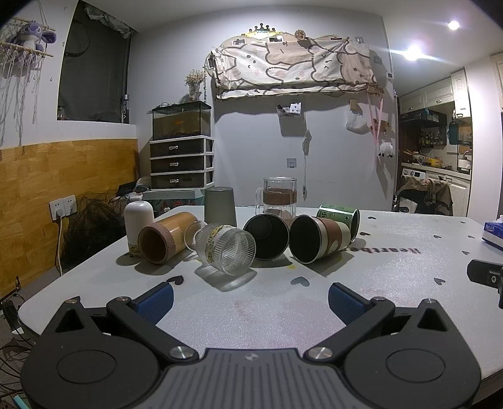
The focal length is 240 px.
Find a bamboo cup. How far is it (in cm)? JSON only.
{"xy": [166, 238], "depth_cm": 37.1}
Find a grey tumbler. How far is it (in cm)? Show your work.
Pixel: (219, 204)
Edge pixels: (204, 205), (235, 205)
Size in the image = 235 - 204 = 31 px
Actual size: about 6.5 cm
Depth = focal length * actual size / size in the image = 240 * 6.5 / 31 = 50.3 cm
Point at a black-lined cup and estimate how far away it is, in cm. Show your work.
Pixel: (266, 236)
Edge pixels: (259, 214), (277, 257)
Size in the image = sqrt((277 - 259)^2 + (257 - 214)^2) = 47 px
Actual size: about 8.2 cm
Depth = focal length * actual size / size in the image = 240 * 8.2 / 47 = 41.9 cm
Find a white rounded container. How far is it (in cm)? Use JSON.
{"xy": [138, 225], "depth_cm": 40.6}
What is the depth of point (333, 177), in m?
1.300
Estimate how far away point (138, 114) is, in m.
1.332
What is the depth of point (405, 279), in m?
0.321
